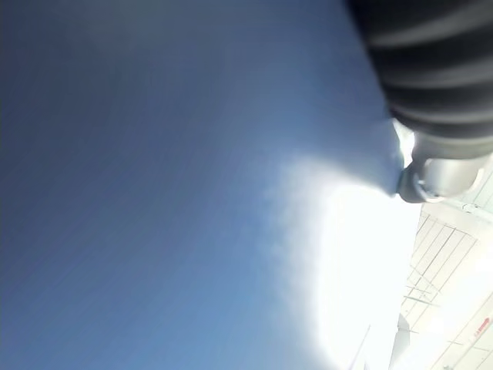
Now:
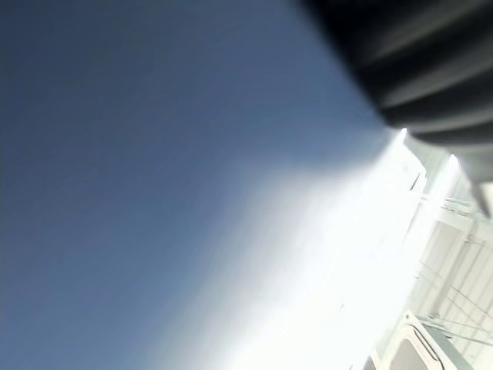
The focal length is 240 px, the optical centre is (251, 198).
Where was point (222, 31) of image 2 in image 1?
out of view
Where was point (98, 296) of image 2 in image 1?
out of view
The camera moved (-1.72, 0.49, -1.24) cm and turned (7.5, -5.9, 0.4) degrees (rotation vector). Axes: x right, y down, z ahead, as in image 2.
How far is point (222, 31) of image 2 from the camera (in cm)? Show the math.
Match in image 1: out of view, so can't triangulate
Depth by eye ≈ 4.7 cm
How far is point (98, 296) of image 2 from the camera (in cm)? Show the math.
Match in image 1: out of view, so can't triangulate
Depth by eye ≈ 4.4 cm
